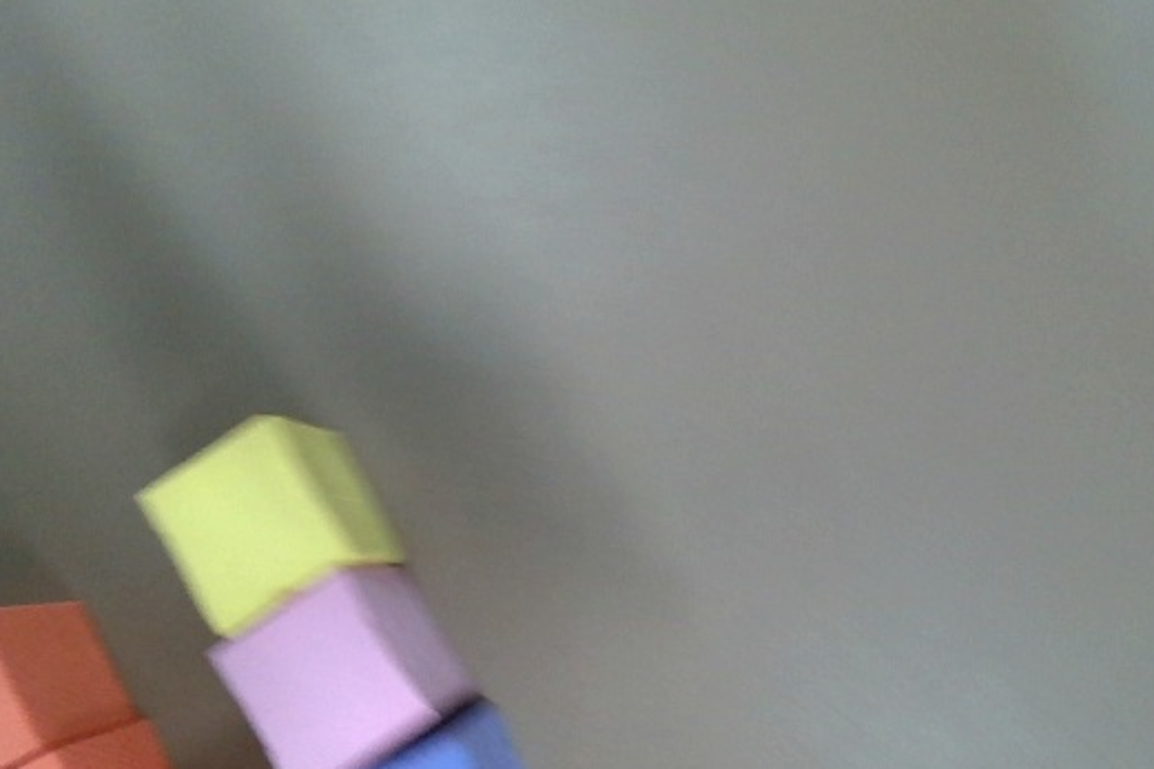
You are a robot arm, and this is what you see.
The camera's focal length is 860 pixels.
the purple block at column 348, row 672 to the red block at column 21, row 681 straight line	13.7 centimetres.
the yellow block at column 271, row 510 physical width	8.2 centimetres.
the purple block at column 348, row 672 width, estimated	8.6 centimetres.
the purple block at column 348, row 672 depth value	30.6 centimetres.
